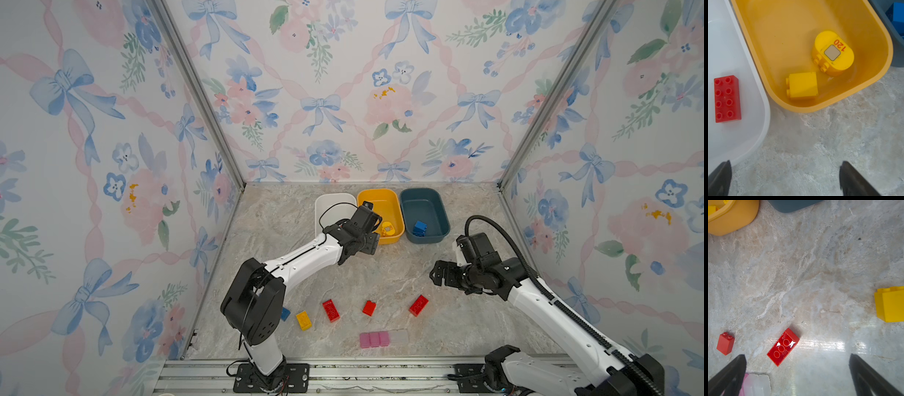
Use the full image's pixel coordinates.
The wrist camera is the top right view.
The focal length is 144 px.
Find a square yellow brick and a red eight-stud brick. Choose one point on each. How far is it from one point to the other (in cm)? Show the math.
Square yellow brick: at (801, 86), depth ~ 19.9 cm
Red eight-stud brick: at (727, 99), depth ~ 21.4 cm
Offset across the image ~ 11.0 cm
Depth offset = 21.4 - 19.9 = 1.5 cm
Total distance = sqrt(offset across the image**2 + depth offset**2) = sqrt(11.0**2 + 1.5**2) = 11.1 cm
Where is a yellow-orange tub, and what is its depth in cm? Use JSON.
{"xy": [804, 0], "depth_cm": 26.7}
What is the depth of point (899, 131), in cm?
21.1
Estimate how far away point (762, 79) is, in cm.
17.4
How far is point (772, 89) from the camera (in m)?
0.17
